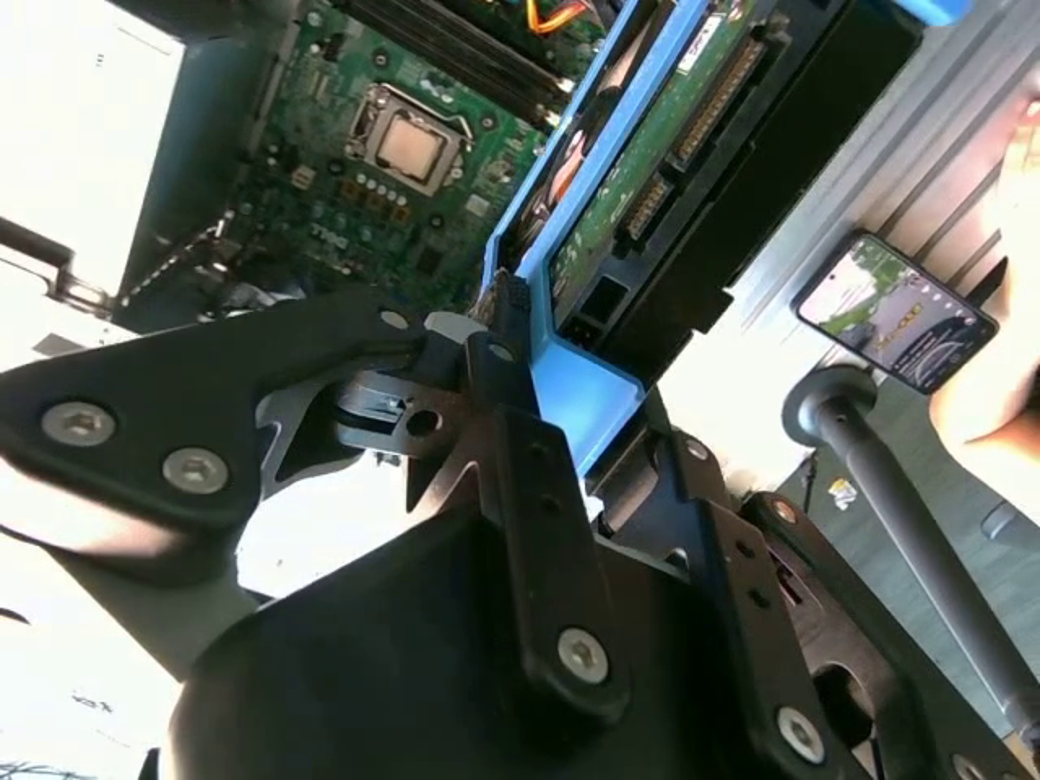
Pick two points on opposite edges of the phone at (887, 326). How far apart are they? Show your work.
Real size ≈ 7.6 cm
Endpoints: (865, 358), (926, 273)
Size in pixels = √((926 - 865)² + (358 - 273)²) = 105 px
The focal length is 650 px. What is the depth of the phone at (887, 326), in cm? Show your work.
Depth = focal length · real size / size in pixels = 650 · 7.6 / 105 = 47.0 cm
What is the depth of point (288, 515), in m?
0.610
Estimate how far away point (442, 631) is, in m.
0.067
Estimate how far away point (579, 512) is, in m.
0.083
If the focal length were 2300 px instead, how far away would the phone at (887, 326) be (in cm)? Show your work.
Depth = focal length · real size / size in pixels = 2300 · 7.6 / 105 = 166.5 cm
